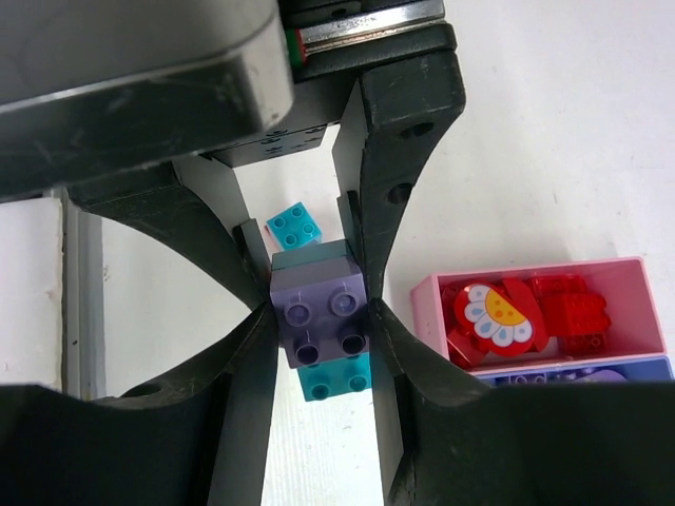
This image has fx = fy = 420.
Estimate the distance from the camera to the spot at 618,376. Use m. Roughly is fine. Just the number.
0.32

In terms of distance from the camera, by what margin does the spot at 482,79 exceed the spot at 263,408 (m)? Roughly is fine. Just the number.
0.32

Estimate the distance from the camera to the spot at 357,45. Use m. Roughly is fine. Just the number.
0.08

